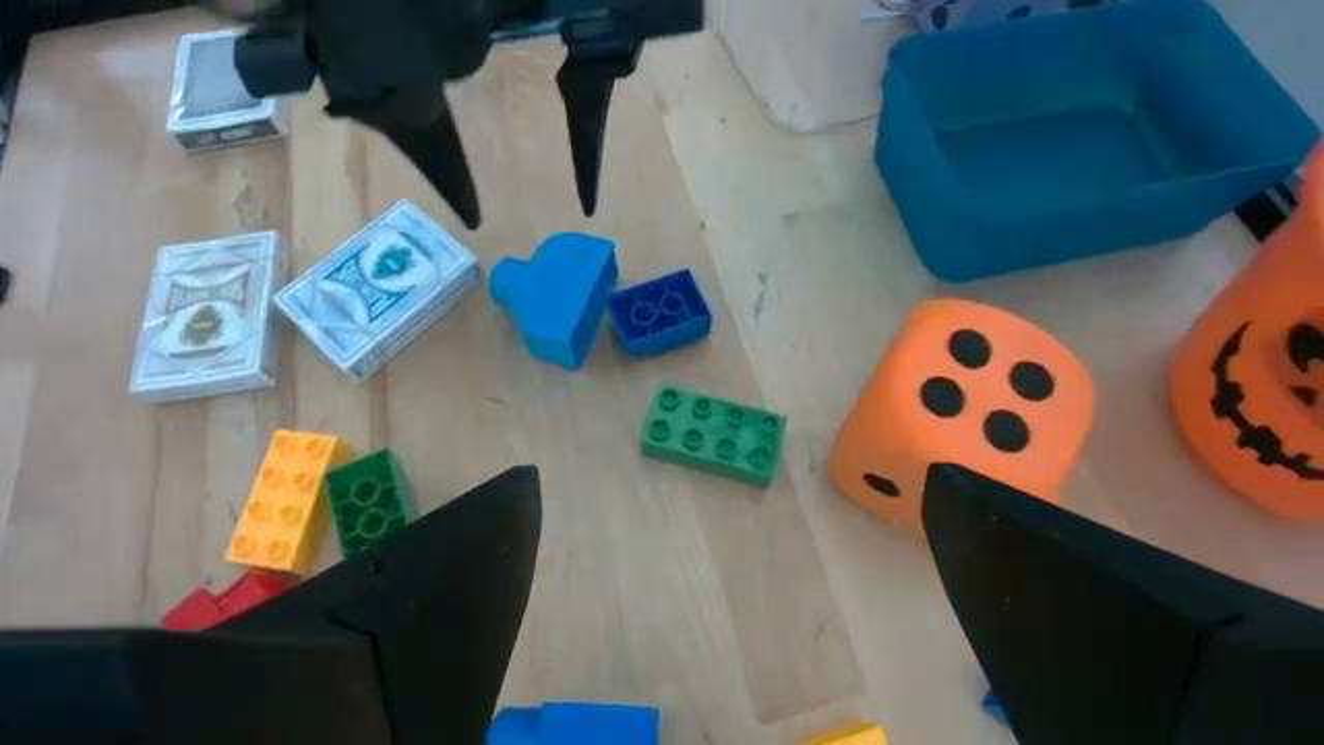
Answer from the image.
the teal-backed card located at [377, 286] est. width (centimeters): 9.1
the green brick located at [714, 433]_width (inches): 1.4
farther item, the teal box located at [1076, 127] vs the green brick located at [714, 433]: teal box
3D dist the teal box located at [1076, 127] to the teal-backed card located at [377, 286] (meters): 0.428
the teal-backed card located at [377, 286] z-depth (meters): 0.356
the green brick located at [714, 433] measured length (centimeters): 6.5
